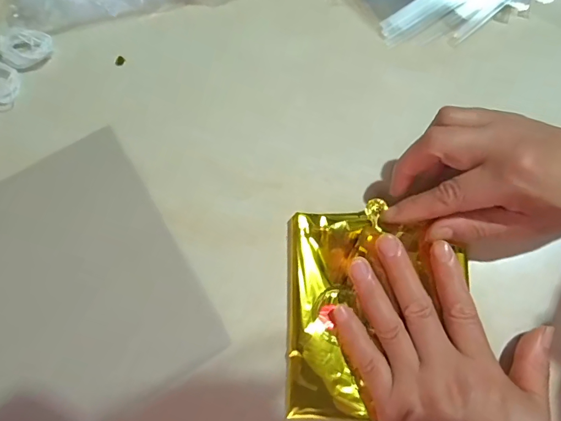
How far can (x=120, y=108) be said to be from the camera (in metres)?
0.33

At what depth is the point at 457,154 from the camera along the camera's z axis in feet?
0.78

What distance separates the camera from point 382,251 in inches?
10.00

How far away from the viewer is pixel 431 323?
0.24 m

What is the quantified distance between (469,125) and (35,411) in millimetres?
319

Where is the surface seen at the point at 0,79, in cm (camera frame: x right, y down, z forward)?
(-22.2, -10.5, 33.4)

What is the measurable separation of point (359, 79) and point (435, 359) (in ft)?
0.69

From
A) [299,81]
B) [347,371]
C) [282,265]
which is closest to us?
[347,371]

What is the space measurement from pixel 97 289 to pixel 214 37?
0.21 m

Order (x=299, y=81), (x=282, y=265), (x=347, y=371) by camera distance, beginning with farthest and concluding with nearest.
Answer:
(x=299, y=81)
(x=282, y=265)
(x=347, y=371)

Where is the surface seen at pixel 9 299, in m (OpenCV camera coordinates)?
(-0.183, 0.060, 0.283)

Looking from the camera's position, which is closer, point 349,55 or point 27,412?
point 27,412

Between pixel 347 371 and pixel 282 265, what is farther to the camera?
pixel 282 265

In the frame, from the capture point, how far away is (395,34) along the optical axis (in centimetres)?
32.9

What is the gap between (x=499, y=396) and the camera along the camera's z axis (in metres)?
0.22

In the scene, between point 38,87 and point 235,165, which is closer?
point 235,165

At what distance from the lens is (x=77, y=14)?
34.7cm

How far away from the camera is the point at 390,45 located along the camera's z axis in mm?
327

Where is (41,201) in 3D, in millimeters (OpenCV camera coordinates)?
(-179, -6, 314)

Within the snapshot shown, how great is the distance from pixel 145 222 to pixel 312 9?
0.750ft

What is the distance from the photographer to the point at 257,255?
0.28 m

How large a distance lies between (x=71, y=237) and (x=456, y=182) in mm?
275

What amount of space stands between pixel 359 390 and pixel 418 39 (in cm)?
27.2
